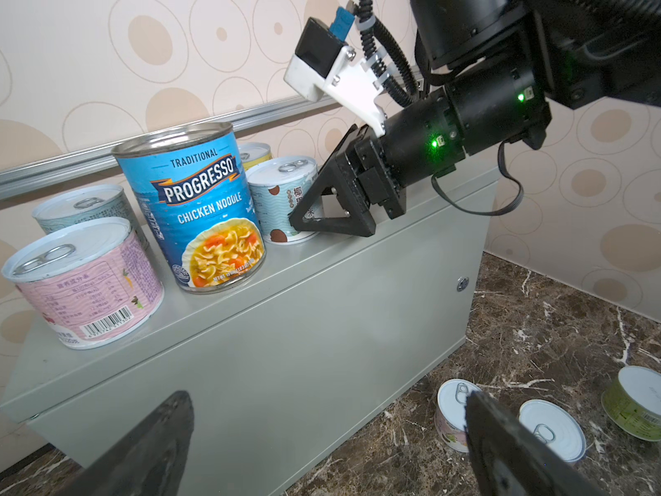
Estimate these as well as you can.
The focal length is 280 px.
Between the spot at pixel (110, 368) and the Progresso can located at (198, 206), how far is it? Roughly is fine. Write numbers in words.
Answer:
thirteen centimetres
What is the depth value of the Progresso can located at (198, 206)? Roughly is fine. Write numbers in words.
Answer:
twenty centimetres
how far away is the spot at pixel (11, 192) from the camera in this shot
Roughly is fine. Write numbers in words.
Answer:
thirty-seven centimetres
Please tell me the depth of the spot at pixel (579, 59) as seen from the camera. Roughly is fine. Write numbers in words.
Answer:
fifteen centimetres
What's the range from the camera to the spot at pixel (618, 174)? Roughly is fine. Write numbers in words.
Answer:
fifty-seven centimetres
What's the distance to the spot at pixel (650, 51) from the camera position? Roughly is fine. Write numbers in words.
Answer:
fourteen centimetres
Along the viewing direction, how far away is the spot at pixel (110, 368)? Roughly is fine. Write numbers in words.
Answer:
twenty centimetres
